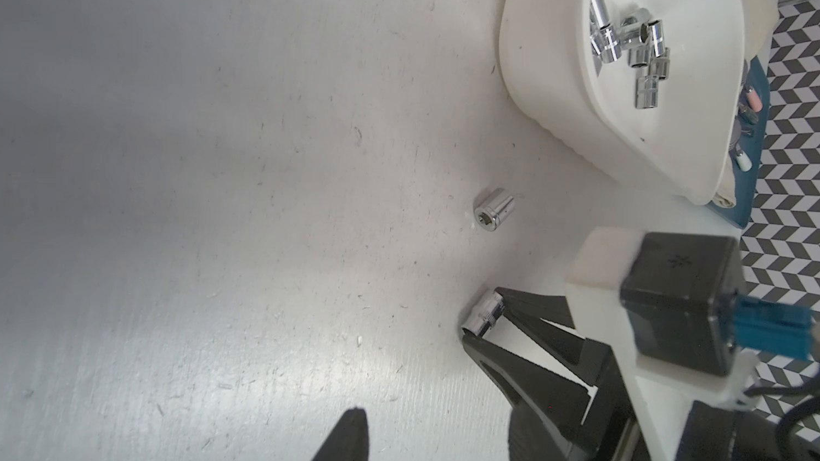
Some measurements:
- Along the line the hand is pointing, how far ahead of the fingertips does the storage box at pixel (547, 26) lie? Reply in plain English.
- The storage box at pixel (547, 26) is 14.4 cm ahead.
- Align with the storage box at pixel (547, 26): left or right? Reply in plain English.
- Easy: right.
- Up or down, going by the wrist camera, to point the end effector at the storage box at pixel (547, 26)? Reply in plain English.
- It has to go up to point at the storage box at pixel (547, 26).
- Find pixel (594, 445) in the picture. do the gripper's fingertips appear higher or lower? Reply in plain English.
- The gripper's fingertips are higher in the picture.
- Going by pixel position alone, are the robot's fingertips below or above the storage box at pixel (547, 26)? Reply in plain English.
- The robot's fingertips appear below the storage box at pixel (547, 26) in the photo.
